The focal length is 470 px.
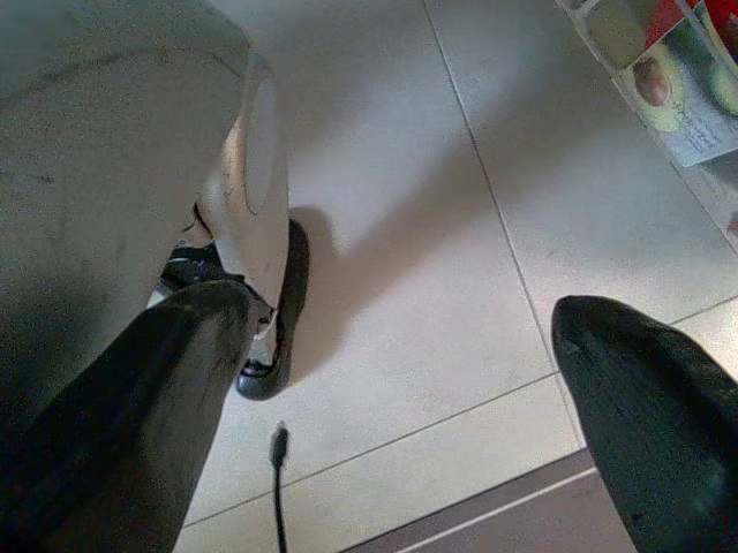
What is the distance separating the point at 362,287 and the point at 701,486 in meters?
0.491

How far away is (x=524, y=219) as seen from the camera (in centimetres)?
56.2

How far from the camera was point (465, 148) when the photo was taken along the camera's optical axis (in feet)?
1.816

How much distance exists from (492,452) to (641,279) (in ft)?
0.913

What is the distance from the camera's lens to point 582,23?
20.27 inches

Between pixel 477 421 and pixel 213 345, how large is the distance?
53.9 cm

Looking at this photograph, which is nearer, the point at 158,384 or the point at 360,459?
the point at 158,384

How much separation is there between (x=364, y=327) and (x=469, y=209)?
18.8 cm

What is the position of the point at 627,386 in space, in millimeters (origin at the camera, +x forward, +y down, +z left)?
(74, 18, -41)

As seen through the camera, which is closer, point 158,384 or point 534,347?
point 158,384

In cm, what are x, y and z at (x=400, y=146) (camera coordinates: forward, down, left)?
(54.9, -14.6, -3.8)

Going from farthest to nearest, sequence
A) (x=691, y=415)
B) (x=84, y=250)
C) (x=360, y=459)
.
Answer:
(x=360, y=459) > (x=84, y=250) > (x=691, y=415)

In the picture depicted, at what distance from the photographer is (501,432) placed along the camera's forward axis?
56.8 cm

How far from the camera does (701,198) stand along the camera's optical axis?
0.558 m

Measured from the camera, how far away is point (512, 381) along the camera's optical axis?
568mm

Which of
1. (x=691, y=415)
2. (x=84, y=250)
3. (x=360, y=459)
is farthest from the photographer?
(x=360, y=459)

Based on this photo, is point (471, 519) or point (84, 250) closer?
point (84, 250)

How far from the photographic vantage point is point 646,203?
0.560m

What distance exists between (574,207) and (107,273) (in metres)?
0.564

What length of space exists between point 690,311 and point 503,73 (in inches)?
14.57

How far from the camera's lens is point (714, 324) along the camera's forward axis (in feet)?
1.882

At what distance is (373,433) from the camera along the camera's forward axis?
55.4 centimetres

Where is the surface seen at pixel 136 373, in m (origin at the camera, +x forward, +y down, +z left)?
(0.063, 0.014, 0.031)
